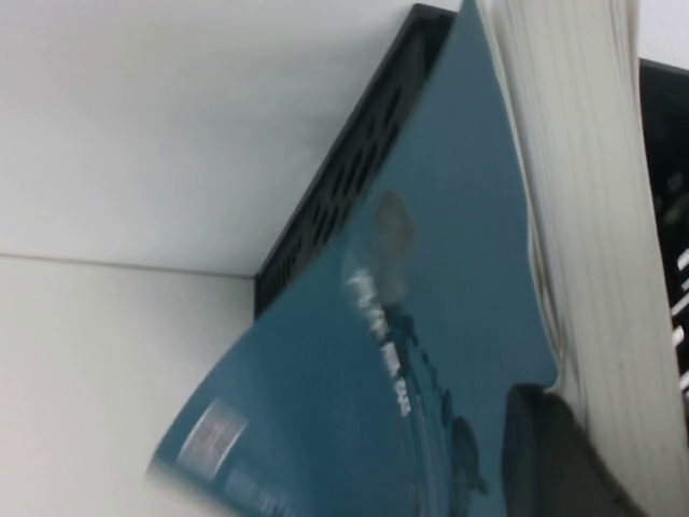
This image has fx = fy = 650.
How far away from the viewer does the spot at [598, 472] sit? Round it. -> 3 inches.
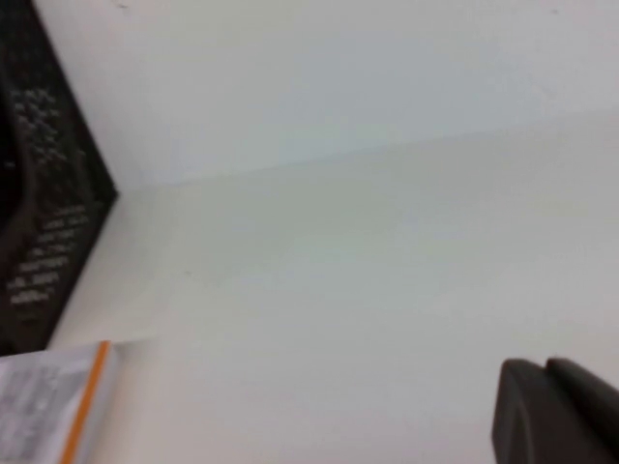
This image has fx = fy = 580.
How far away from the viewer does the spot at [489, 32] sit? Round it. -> 22 inches.
